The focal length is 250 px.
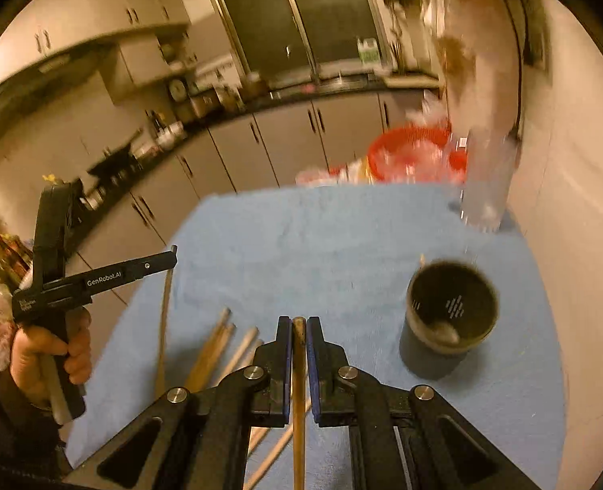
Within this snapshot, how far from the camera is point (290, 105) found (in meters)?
1.23

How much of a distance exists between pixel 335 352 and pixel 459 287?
169 mm

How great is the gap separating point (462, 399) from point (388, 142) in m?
0.76

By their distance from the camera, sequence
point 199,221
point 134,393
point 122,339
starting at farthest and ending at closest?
point 199,221 > point 122,339 > point 134,393

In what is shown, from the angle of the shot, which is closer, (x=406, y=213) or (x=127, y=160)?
(x=406, y=213)

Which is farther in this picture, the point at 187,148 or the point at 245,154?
the point at 245,154

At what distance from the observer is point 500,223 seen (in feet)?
1.04

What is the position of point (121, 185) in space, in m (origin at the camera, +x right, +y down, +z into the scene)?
(-0.848, -0.297, 0.917)

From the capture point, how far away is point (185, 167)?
1.26 metres

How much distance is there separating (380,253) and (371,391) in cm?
28.9

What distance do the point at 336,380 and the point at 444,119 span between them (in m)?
1.20

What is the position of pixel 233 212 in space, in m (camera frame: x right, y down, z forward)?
(-0.147, -0.073, 0.519)

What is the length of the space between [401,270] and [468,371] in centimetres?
15.9

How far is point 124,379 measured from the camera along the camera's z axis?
26.4 centimetres

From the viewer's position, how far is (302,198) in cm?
48.8

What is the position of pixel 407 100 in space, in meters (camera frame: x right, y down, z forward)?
(0.551, -0.757, 1.032)

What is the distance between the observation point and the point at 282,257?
379mm

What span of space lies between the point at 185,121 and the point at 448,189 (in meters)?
1.59

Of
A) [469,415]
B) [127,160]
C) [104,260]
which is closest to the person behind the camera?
[469,415]

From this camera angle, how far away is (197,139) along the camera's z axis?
1337 millimetres

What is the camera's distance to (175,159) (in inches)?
46.75

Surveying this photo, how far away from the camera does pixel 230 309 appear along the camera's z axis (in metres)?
0.33

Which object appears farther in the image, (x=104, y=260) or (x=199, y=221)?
(x=104, y=260)
